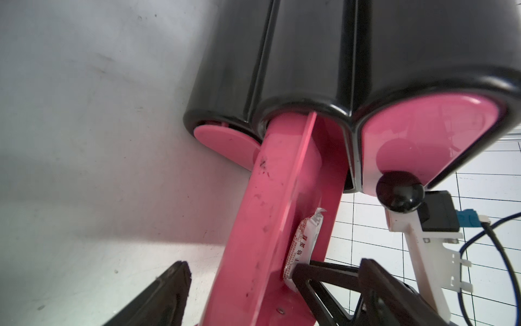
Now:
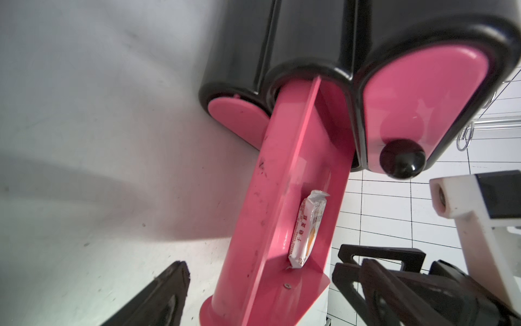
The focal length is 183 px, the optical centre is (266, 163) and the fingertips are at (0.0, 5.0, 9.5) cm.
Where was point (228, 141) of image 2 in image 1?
[216, 165]
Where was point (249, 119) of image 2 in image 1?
[239, 146]
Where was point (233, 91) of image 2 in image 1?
[221, 119]
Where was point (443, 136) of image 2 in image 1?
[444, 169]
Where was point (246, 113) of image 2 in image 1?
[236, 141]
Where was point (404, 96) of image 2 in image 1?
[405, 134]
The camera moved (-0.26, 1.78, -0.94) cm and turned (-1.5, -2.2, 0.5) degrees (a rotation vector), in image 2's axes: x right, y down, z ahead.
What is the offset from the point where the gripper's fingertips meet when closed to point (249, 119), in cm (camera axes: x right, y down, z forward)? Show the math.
Same point in image 1: (239, 146)
Lens distortion: small
Without the rotation = (239, 146) rotated by (1.5, 2.2, -0.5) degrees = (246, 141)
Disparity in y = 141 - 119 = 22 px
Pixels from centre = 141 - 163 = -22 px
Depth = (focal length * move down - pixels from centre * move ahead) / disparity = (183 * 1.78 - (-22) * (-0.94)) / 22 = (325.74 - 20.68) / 22 = 305.06 / 22 = 13.9 cm
Right of the camera ~ -1.3 cm
Down from the camera ~ -3.1 cm
From the fingertips = (right, down, depth) - fingertips = (-1.3, -3.1, 13.9) - (0.0, 5.0, 9.5) = (-1.3, -8.1, 4.4) cm
If I closed now, would that point be between the fingertips? no
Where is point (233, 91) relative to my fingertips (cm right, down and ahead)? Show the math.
Same point in image 1: (221, 119)
Lens distortion: small
Without the rotation = (221, 119) rotated by (1.5, 2.2, -0.5) degrees = (228, 115)
Disparity in y = 115 - 91 = 24 px
Pixels from centre = 115 - 163 = -48 px
Depth = (focal length * move down - pixels from centre * move ahead) / disparity = (183 * 1.78 - (-48) * (-0.94)) / 24 = (325.74 - 45.12) / 24 = 280.62 / 24 = 11.7 cm
Right of the camera ~ -2.1 cm
Down from the camera ~ -4.3 cm
From the fingertips = (right, down, depth) - fingertips = (-2.1, -4.3, 11.7) - (0.0, 5.0, 9.5) = (-2.1, -9.3, 2.2) cm
If I closed now, would that point be between the fingertips? no
